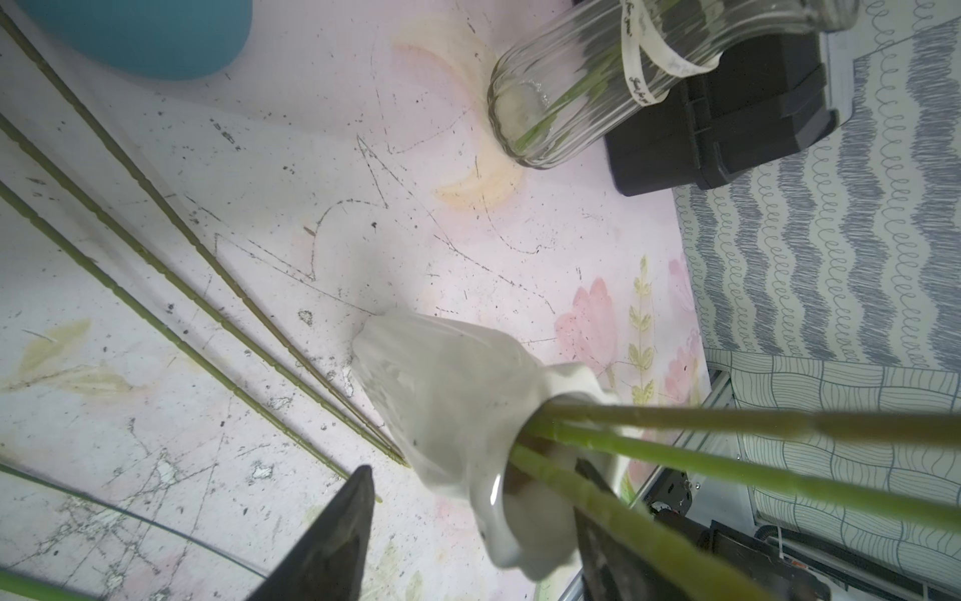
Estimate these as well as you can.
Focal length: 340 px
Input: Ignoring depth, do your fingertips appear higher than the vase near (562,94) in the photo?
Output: No.
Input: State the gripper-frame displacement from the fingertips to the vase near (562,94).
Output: Relative to the jaws and in their own frame, the vase near (562,94) is 6.6 cm right, 9.7 cm up and 22.4 cm forward.
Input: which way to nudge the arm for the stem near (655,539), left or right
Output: To line up with the stem near (655,539), the gripper must shift right.
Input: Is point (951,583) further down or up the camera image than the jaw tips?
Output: In the camera image, point (951,583) appears further down.
